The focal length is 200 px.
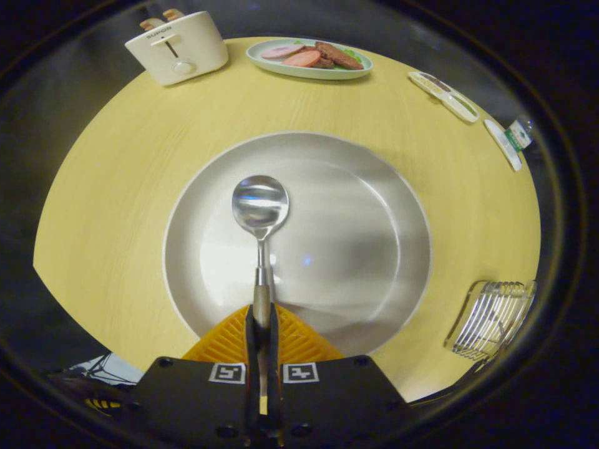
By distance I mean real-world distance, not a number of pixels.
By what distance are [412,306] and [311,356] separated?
0.098 m

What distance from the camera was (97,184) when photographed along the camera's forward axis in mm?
169

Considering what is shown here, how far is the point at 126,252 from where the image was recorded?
0.150 metres

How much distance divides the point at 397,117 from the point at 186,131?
26.6 centimetres

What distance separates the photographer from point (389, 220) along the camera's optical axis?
0.165 meters

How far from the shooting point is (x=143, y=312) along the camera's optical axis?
0.446ft

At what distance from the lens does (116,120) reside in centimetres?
20.4

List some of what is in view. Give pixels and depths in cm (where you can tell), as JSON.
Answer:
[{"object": "spoon", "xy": [261, 215], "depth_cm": 15.2}, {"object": "toaster", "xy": [180, 46]}, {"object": "plate", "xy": [359, 249], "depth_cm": 15.9}, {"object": "food dish", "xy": [311, 59]}, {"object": "holder", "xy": [491, 318]}]

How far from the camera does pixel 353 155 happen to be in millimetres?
164

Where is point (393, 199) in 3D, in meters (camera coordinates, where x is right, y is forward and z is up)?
(0.082, 0.164, 0.025)

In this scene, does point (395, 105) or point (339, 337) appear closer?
point (339, 337)

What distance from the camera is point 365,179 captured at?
171 millimetres

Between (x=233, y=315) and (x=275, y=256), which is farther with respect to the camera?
(x=275, y=256)

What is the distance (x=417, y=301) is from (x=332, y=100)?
0.262 m

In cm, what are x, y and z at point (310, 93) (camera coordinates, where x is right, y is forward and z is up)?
(2.4, 21.4, 19.5)

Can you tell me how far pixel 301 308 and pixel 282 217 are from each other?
8.2cm

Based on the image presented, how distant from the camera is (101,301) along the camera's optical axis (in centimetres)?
13.1

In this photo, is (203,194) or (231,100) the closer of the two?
(203,194)
